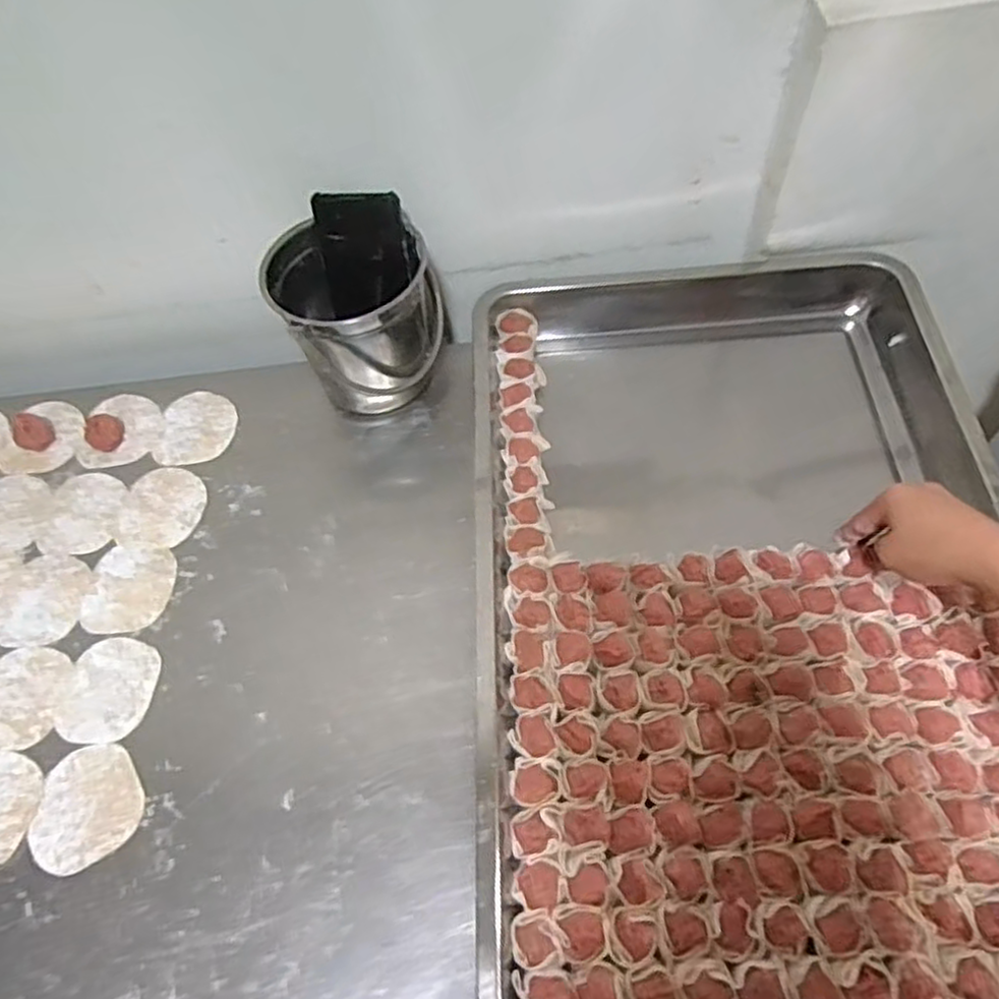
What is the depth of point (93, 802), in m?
0.522
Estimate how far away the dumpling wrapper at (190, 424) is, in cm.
69.5
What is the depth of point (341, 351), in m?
0.597
